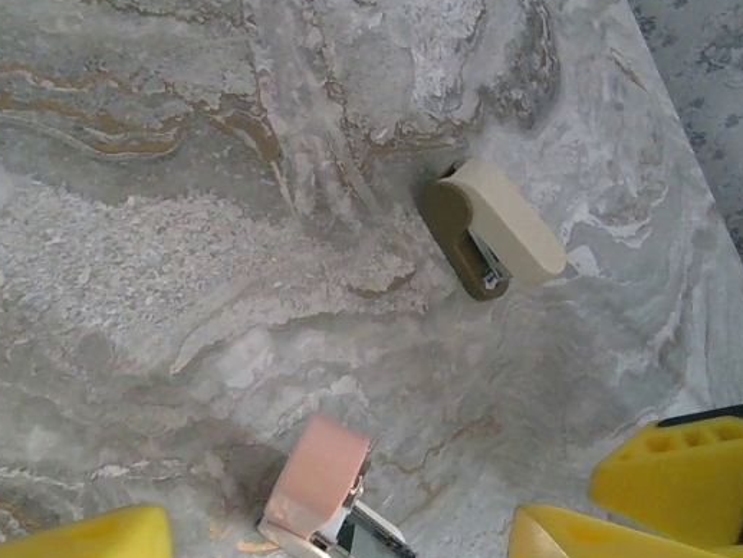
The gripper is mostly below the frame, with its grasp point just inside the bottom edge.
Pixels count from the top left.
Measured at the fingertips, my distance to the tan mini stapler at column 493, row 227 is 181mm.
